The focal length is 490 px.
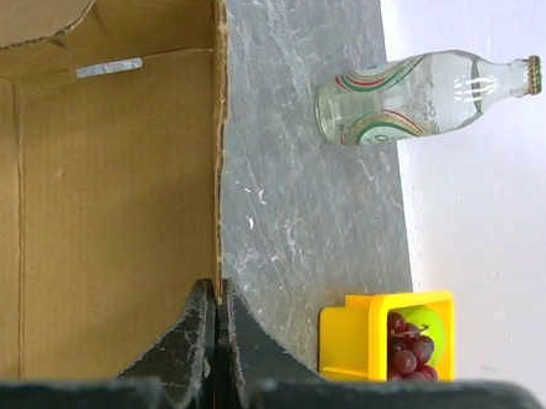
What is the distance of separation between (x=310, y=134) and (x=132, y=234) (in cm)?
27.5

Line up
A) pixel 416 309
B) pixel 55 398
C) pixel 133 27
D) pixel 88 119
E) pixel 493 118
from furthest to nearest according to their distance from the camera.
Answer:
pixel 493 118
pixel 416 309
pixel 88 119
pixel 133 27
pixel 55 398

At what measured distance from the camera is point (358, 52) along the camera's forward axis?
21.11 inches

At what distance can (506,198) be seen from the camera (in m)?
0.620

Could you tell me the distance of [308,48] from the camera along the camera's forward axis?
438mm

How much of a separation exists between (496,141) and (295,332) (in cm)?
37.6

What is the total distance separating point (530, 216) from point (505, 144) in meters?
0.092

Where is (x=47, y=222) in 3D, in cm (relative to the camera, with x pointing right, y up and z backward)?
(-9.1, -0.7, -18.7)

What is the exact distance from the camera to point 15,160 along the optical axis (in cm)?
18.9

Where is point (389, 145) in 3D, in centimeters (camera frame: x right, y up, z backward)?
(13.9, 7.1, -61.0)

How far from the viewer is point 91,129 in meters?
0.186

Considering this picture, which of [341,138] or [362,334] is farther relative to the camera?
[341,138]

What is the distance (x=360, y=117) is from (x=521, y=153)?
288 millimetres

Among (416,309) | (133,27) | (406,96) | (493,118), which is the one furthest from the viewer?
(493,118)

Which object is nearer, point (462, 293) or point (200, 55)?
point (200, 55)

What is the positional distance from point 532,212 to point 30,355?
0.593 m

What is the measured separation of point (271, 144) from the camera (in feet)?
1.224

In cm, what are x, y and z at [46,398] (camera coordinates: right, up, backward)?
(-1.6, -1.3, -3.1)

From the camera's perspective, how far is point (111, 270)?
181 millimetres

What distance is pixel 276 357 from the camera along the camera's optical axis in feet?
0.284

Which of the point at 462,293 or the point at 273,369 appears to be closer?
the point at 273,369

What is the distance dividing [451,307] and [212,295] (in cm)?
50.6

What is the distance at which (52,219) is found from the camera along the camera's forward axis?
187 mm
